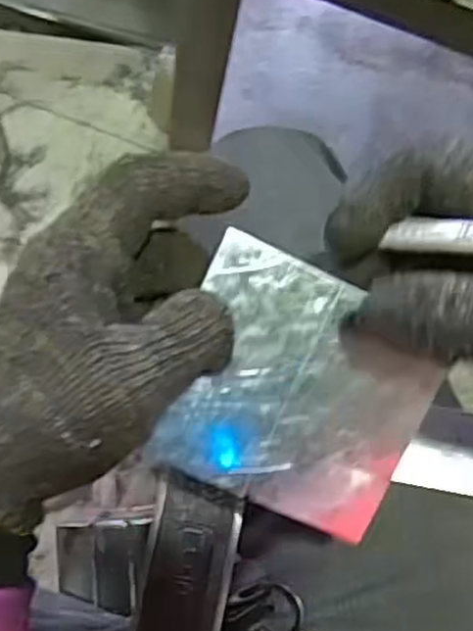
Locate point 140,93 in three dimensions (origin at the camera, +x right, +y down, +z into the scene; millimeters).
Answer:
(-116, -259, 975)

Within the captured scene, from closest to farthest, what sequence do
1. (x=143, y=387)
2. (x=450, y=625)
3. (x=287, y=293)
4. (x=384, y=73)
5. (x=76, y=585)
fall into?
(x=143, y=387) < (x=287, y=293) < (x=450, y=625) < (x=76, y=585) < (x=384, y=73)

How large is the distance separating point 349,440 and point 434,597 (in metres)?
0.113

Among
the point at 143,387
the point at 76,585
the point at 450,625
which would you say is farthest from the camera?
the point at 76,585

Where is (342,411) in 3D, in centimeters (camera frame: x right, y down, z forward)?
(4.5, 4.2, 32.1)

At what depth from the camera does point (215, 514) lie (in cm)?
37.8

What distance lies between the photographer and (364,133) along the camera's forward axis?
2.819 feet

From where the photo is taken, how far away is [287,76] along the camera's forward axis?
0.853 metres

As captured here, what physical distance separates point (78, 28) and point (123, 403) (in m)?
0.817

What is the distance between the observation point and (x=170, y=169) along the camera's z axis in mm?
291

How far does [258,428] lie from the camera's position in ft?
1.045

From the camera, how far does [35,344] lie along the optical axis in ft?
0.864

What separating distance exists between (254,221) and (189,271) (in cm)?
14.1

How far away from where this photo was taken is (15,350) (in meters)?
0.263

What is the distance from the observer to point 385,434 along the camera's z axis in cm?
32.3

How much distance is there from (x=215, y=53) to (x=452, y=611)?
41.0cm

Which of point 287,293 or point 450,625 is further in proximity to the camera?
point 450,625

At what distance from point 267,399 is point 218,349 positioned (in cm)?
3.8

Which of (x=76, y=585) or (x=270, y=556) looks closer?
(x=270, y=556)

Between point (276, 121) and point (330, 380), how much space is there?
1.942ft

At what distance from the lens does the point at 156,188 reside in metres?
0.289

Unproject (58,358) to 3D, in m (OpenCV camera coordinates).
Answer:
(-0.062, 0.016, 0.263)

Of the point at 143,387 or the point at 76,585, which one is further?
the point at 76,585
